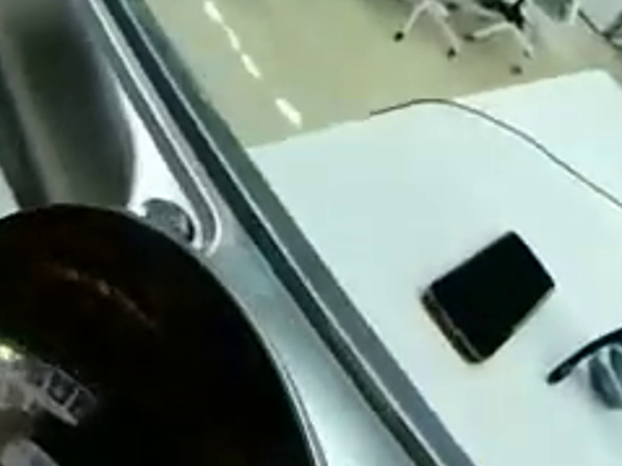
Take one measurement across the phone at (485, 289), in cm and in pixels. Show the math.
Real size ≈ 7.6 cm
Opposite edges: (464, 261), (516, 329)
Size in the image = √((516 - 464)² + (329 - 261)²) = 86 px
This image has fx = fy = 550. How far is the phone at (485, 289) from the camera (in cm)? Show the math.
Distance from the camera = focal length × real size / size in the image = 550 × 7.6 / 86 = 48.6 cm
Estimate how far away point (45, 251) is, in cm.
15.3
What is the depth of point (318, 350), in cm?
30.1
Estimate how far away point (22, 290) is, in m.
0.157
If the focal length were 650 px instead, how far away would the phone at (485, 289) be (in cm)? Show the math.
Distance from the camera = focal length × real size / size in the image = 650 × 7.6 / 86 = 57.4 cm
